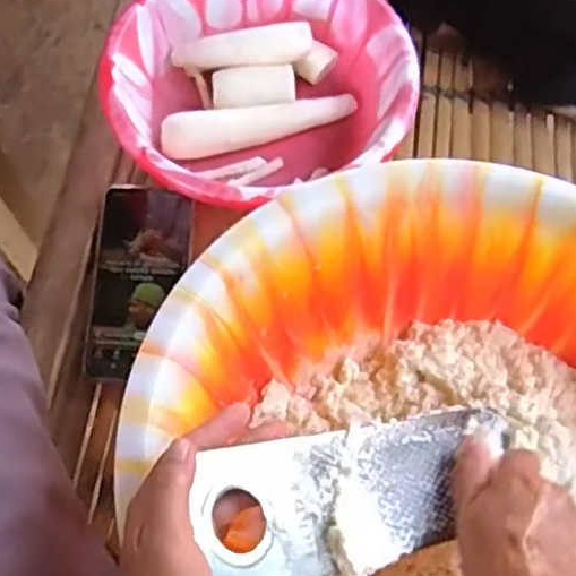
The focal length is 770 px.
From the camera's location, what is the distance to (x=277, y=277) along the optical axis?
538 mm

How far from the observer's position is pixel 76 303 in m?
0.618

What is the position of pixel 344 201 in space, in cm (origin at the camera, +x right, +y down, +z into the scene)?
(3.8, -5.9, 52.5)

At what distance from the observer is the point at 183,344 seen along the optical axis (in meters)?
0.482

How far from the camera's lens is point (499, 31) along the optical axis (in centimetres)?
74.1

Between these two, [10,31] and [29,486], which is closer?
[29,486]

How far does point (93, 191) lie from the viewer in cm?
65.9

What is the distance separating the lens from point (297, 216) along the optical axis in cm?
51.9

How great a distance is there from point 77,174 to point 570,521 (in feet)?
1.519

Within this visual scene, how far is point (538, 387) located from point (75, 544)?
332 mm

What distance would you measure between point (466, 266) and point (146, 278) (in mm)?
251

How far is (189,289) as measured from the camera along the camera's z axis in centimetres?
49.3

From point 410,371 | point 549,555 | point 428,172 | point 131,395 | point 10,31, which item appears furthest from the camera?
point 10,31

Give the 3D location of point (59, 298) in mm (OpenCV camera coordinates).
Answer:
(-187, 8, 620)

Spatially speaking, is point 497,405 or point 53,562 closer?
point 53,562

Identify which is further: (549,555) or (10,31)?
(10,31)

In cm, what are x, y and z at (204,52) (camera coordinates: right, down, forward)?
(-7.8, -21.8, 70.1)

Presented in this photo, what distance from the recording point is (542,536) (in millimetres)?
423

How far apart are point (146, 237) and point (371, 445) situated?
0.276 m

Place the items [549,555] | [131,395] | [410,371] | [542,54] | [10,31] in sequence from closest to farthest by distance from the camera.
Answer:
[549,555] < [131,395] < [410,371] < [542,54] < [10,31]

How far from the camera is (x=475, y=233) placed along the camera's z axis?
56.2cm

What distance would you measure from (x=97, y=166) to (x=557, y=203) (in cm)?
37.9

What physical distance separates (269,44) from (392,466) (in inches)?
15.68
